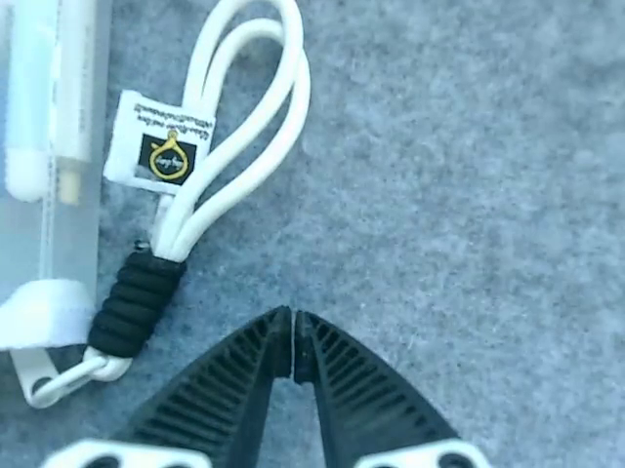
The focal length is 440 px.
A string stretched from the spot at pixel (477, 200) to the spot at pixel (411, 350) would measure 50mm.
The spot at pixel (490, 115) and the spot at pixel (557, 107) sit about 21mm from each other.
The distance between the lens and the spot at pixel (536, 420) is 125mm.
The spot at pixel (557, 107) has a depth from the camera of 139mm.
A string stretched from the spot at pixel (536, 420) to the spot at pixel (160, 52) would measure 166mm.
The camera is separated from the spot at pixel (411, 350) by 131mm.
The distance between the camera and the spot at pixel (490, 115) comes out to 140mm.
